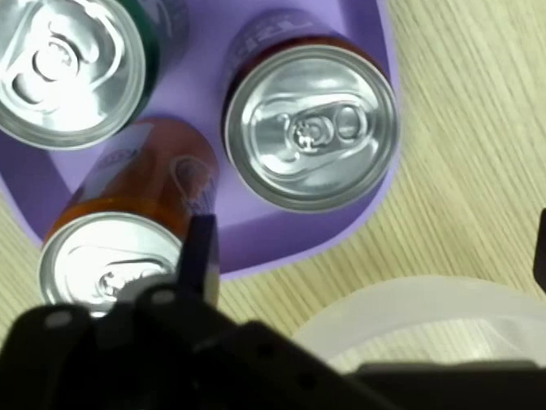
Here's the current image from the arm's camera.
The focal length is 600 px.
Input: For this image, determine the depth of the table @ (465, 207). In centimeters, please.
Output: about 31.4 centimeters
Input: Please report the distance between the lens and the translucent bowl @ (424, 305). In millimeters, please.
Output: about 312 millimeters
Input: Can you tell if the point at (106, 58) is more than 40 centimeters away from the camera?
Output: no
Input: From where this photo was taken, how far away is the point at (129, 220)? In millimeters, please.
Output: about 189 millimeters
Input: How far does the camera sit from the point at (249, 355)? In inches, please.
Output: about 3.6 inches
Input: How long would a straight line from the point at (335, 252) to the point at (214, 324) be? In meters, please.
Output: about 0.218 meters
